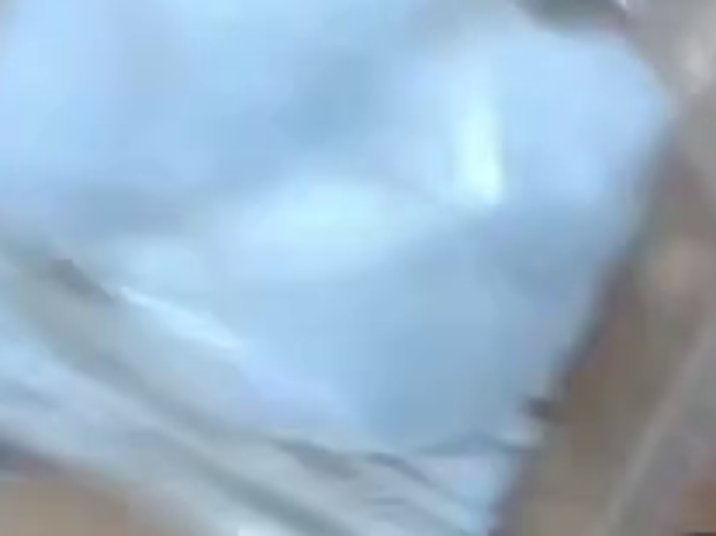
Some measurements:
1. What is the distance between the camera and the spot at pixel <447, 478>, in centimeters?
14.3 centimeters.
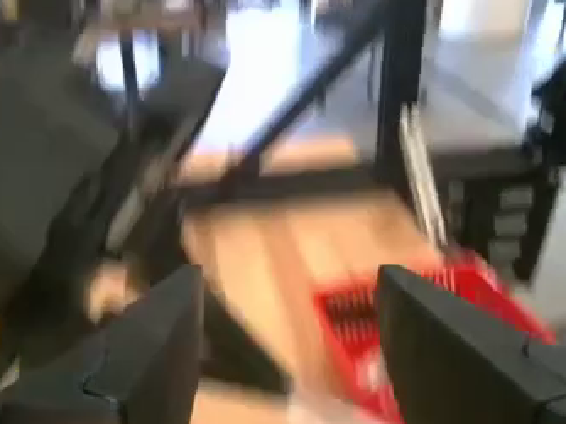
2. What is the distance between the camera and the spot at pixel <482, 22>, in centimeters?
416.8 centimeters.
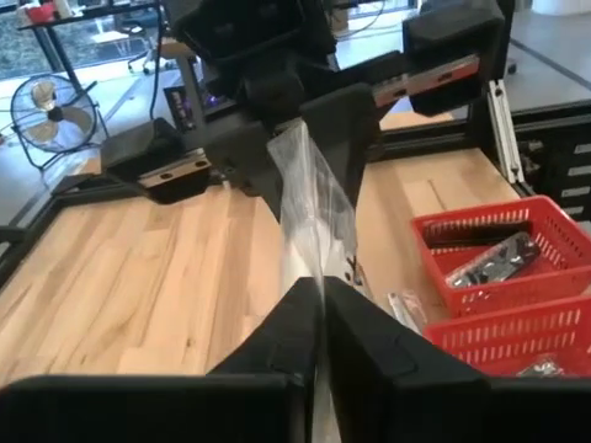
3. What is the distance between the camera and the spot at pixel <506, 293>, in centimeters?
36.1 centimeters.
